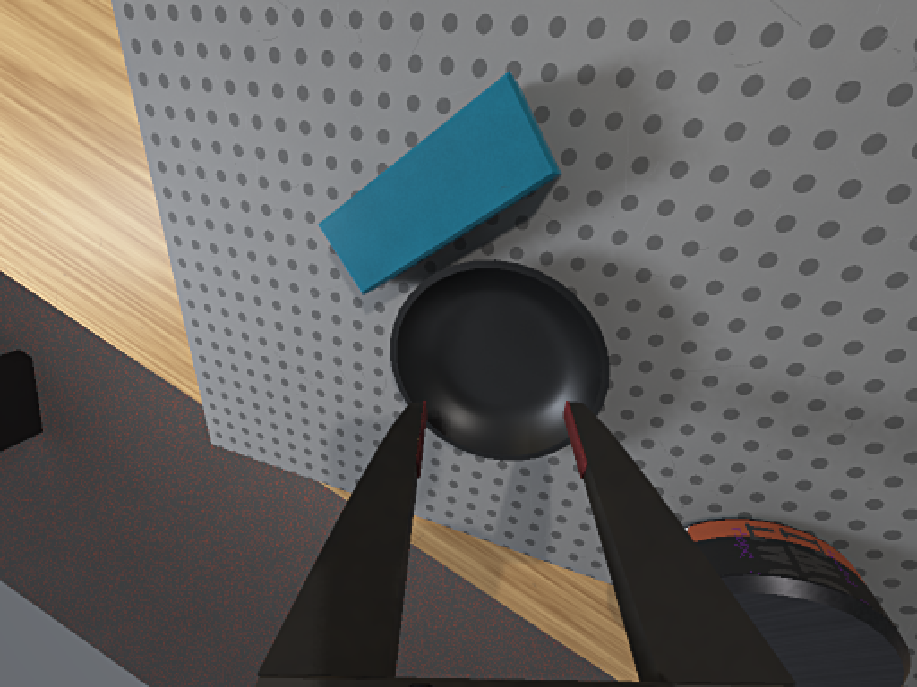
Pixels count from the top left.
Measured from the fingertips, the can at pixel (806,603) is 5 inches away.
With respect to the gripper tips, the lateral displacement of pixel (188,72) is 5 inches to the left.
The along-axis distance from the fingertips to pixel (188,72) works out to 4 inches.
The left-right offset of pixel (615,313) with respect to the end effector is 2 inches to the right.
The block at pixel (443,186) lies to the gripper's left.
